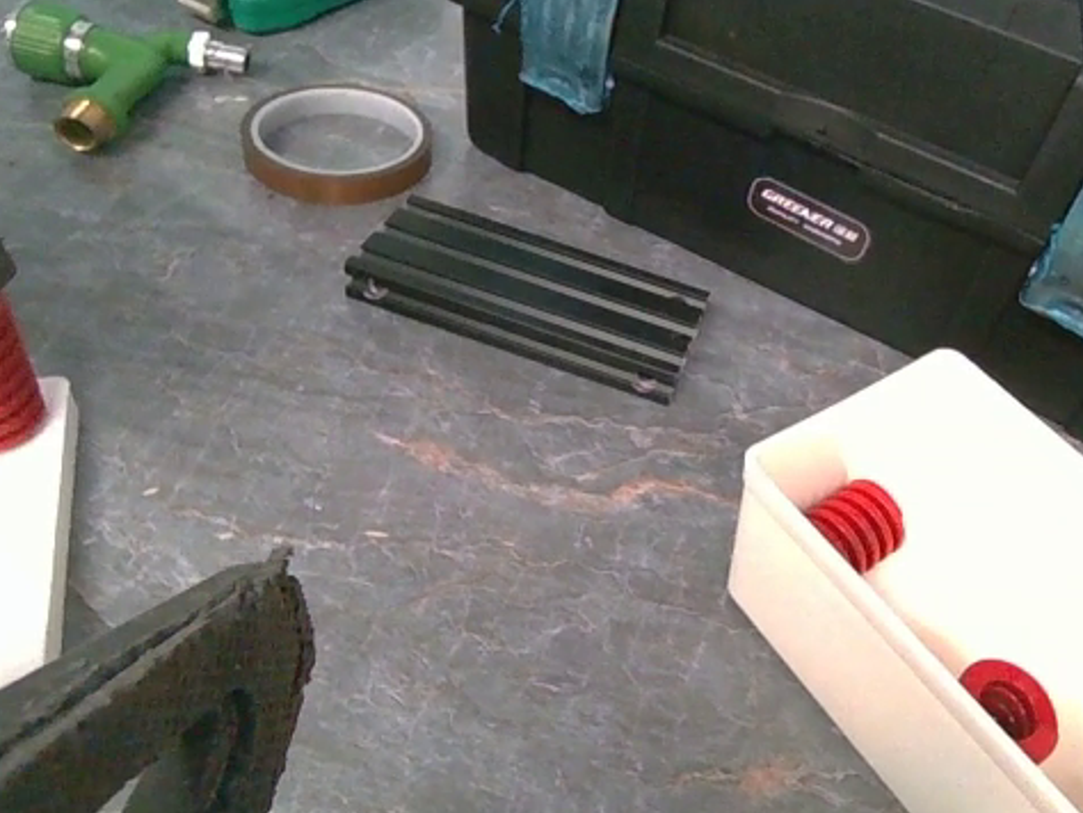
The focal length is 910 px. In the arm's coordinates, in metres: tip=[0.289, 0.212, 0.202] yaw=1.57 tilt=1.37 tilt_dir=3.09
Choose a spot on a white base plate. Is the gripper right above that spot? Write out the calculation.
White base plate: pixel (23, 485)
Where the gripper would land: below the picture
Offset right in the picture ≈ -0.175 m
Offset up in the picture ≈ 0.135 m
Picture right, in the arm's axes = (cos(yaw), sin(yaw)) = (cos(1.57), sin(1.57)) = (0.001, 1.000)
Picture up, in the arm's axes = (-sin(yaw), cos(yaw)) = (-1.000, 0.001)
Move = offset right * picture right + offset up * picture up = -0.175 * (0.001, 1.000) + 0.135 * (-1.000, 0.001) = (-0.135, -0.175) m
Target = tip + move = (0.289, 0.212) + (-0.135, -0.175) = (0.154, 0.037) m
Length of the move = sqrt((-0.135)^2 + (-0.175)^2) = 0.221 m
Lined up (within 0.02 m)? 0.221 >= 0.02, so no
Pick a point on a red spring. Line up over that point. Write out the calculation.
Red spring: pixel (7, 409)
Where the gripper would land: below the picture
Offset right in the picture ≈ -0.184 m
Offset up in the picture ≈ 0.150 m
Picture right, in the arm's axes = (cos(yaw), sin(yaw)) = (cos(1.57), sin(1.57)) = (0.001, 1.000)
Picture up, in the arm's axes = (-sin(yaw), cos(yaw)) = (-1.000, 0.001)
Move = offset right * picture right + offset up * picture up = -0.184 * (0.001, 1.000) + 0.150 * (-1.000, 0.001) = (-0.150, -0.184) m
Target = tip + move = (0.289, 0.212) + (-0.150, -0.184) = (0.139, 0.028) m
Length of the move = sqrt((-0.150)^2 + (-0.184)^2) = 0.237 m
Lined up before the move (within 0.02 m)? 0.237 >= 0.02, so no
